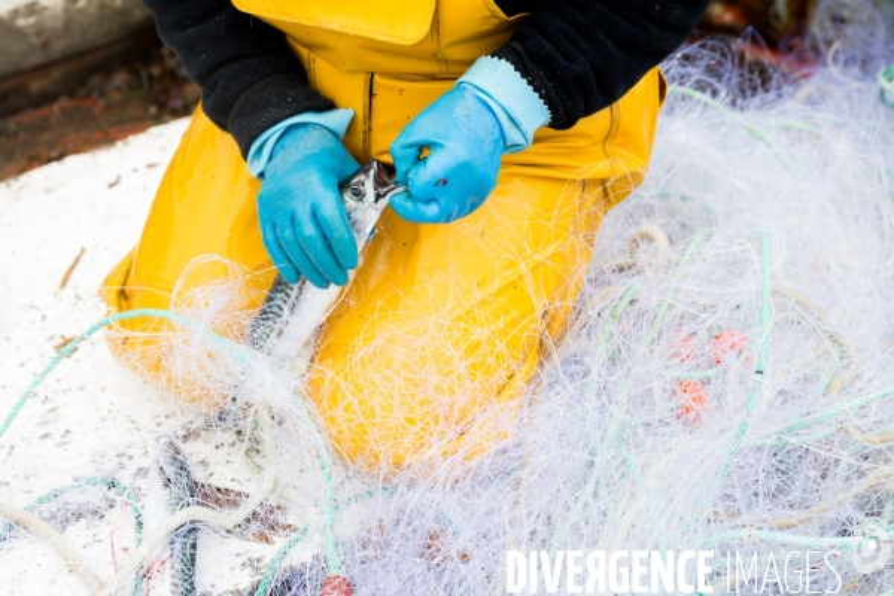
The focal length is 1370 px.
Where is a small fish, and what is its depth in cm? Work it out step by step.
Position in the image: (307, 298)
Edge pixels: (267, 353), (385, 169)
Apparent span = √((385 - 267)² + (353 - 169)²) = 219 px
Real span ≈ 24.4 cm
Depth = focal length · real span / apparent span = 1370 · 24.4 / 219 = 152.6 cm
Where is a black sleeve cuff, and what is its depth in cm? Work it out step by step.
Position in the image: (271, 106)
Edge pixels: (227, 128), (315, 90)
Apparent span = √((315 - 227)² + (128 - 90)²) = 96 px
Real span ≈ 10.7 cm
Depth = focal length · real span / apparent span = 1370 · 10.7 / 96 = 152.7 cm
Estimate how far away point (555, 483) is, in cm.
146.3
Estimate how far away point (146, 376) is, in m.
1.607
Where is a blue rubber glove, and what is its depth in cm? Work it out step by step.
Position in the image: (464, 142)
Edge pixels: (401, 216), (520, 75)
Apparent span = √((520 - 401)² + (216 - 75)²) = 185 px
Real span ≈ 19.3 cm
Depth = focal length · real span / apparent span = 1370 · 19.3 / 185 = 142.9 cm
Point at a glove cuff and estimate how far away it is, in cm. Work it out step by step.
Position in the image: (280, 128)
Edge pixels: (246, 160), (350, 109)
Apparent span = √((350 - 246)² + (160 - 109)²) = 116 px
Real span ≈ 13.0 cm
Depth = focal length · real span / apparent span = 1370 · 13.0 / 116 = 153.5 cm
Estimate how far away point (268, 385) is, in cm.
148.7
